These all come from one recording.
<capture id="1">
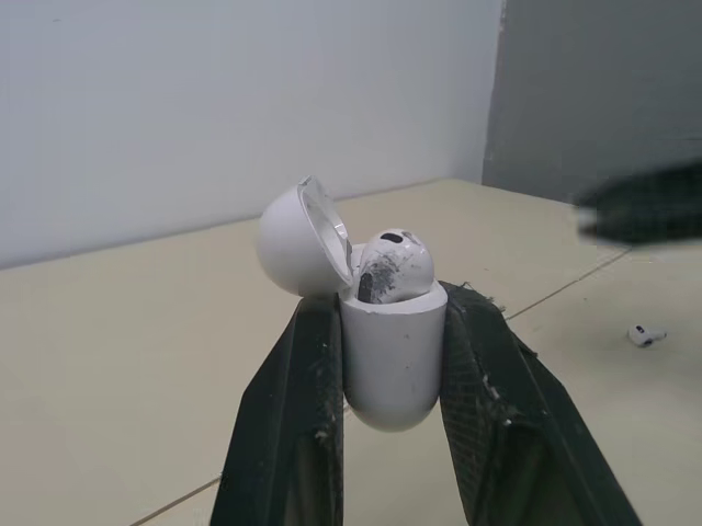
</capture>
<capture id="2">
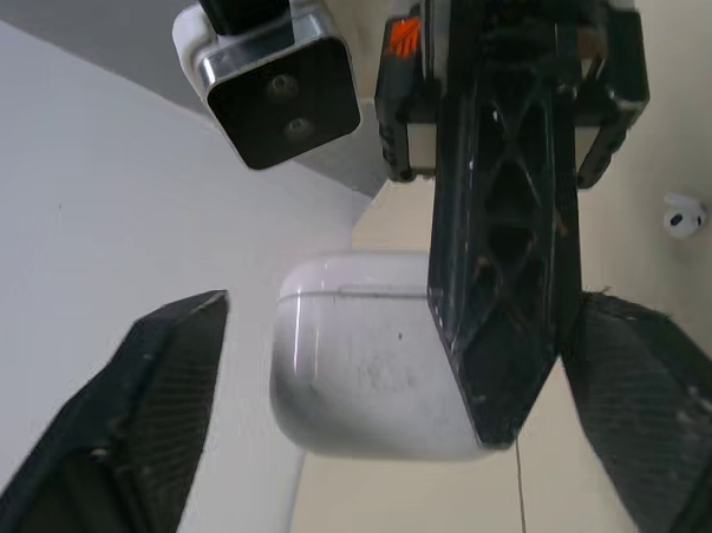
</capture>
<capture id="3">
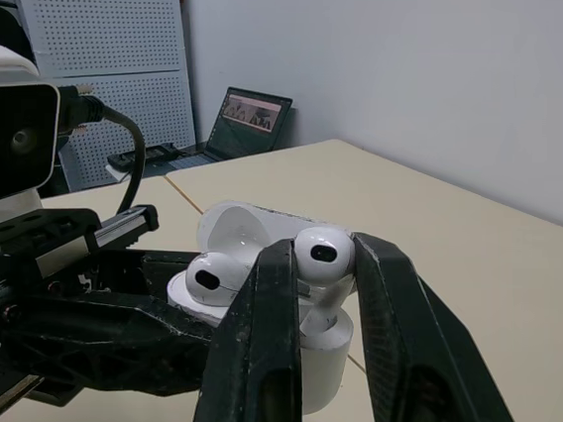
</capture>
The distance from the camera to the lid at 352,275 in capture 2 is 3.5 inches.
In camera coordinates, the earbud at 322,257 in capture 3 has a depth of 3.7 inches.
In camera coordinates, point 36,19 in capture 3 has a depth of 38.2 inches.
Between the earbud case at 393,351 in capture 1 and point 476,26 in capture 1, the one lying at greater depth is point 476,26 in capture 1.
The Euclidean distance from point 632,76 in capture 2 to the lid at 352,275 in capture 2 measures 2.9 inches.
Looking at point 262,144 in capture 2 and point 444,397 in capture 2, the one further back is point 262,144 in capture 2.
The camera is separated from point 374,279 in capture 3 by 3.1 inches.
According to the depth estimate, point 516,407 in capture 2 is 3.3 inches from the camera.
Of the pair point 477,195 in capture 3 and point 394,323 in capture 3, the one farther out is point 477,195 in capture 3.
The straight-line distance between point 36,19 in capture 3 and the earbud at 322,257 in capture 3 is 46.5 inches.
